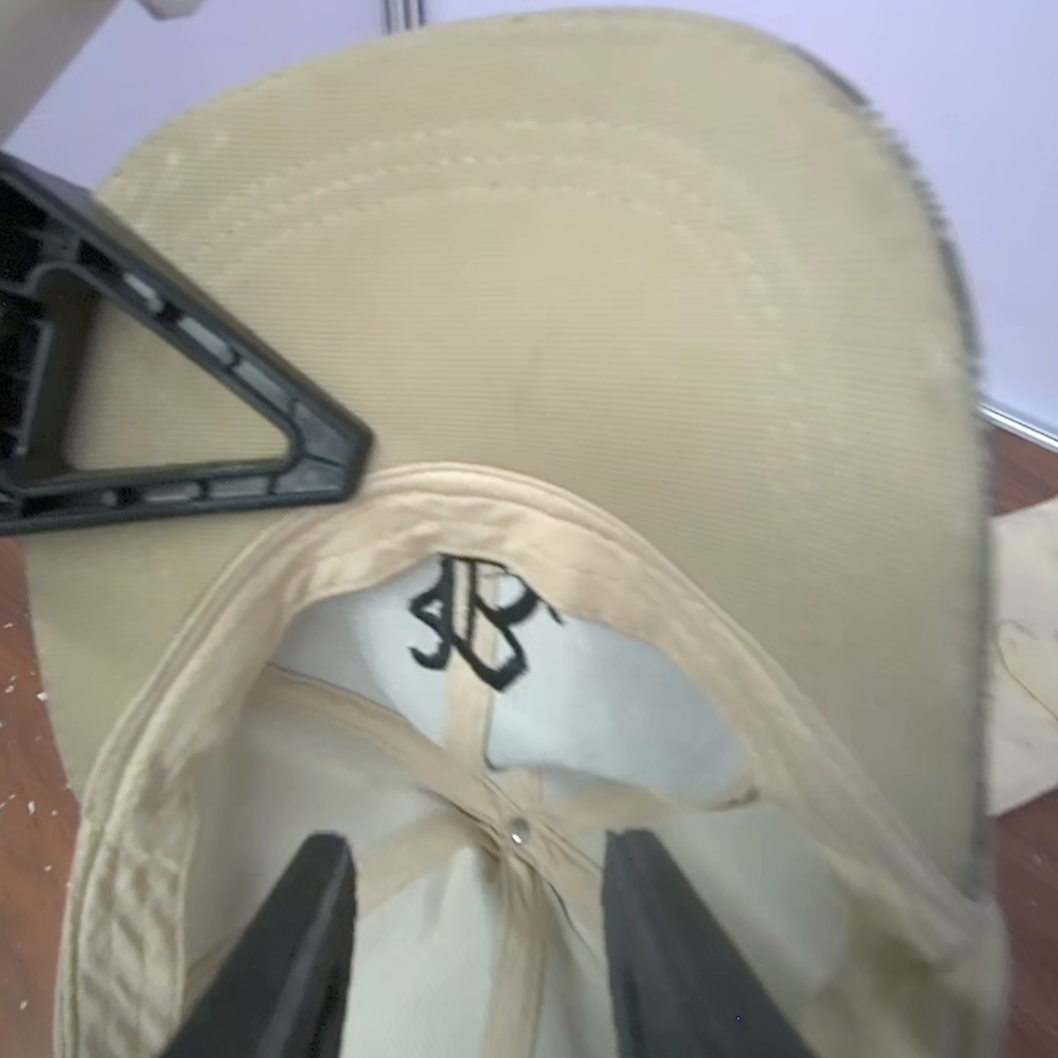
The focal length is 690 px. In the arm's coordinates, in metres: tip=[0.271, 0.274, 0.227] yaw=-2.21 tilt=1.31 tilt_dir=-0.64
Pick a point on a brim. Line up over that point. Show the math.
Brim: pixel (548, 255)
Spot straight below the gripper: below the picture
Gap right in the picture ≈ 0.016 m
Gap up in the picture ≈ 0.077 m
Picture right, in the arm's axes = (cos(yaw), sin(yaw)) = (cos(-2.21), sin(-2.21)) = (-0.597, -0.803)
Picture up, in the arm's axes = (-sin(yaw), cos(yaw)) = (0.803, -0.597)
Move = gap right · picture right + gap up · picture up = 0.016 · (-0.597, -0.803) + 0.077 · (0.803, -0.597) = (0.052, -0.059) m
New position = tip + move = (0.271, 0.274) + (0.052, -0.059) = (0.323, 0.215) m
Length of the move = √(0.052² + (-0.059)²) = 0.079 m
Lined up already (within 0.02 m)? 0.079 ≥ 0.02, so no
